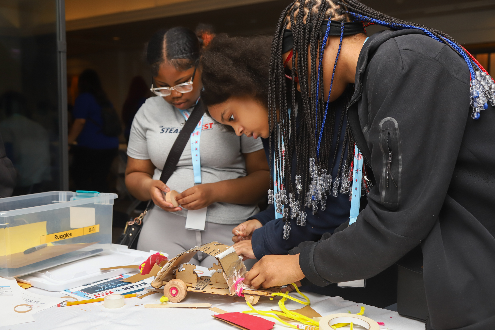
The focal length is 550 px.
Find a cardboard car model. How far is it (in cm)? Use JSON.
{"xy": [207, 283], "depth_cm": 127.1}
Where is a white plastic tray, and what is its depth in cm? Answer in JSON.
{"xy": [87, 269], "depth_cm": 142.3}
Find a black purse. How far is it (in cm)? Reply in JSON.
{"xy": [165, 176], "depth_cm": 180.5}
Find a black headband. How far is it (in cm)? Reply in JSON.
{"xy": [333, 32], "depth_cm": 111.6}
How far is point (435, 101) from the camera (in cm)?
96.2
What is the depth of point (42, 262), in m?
1.392
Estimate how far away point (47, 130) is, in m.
2.383
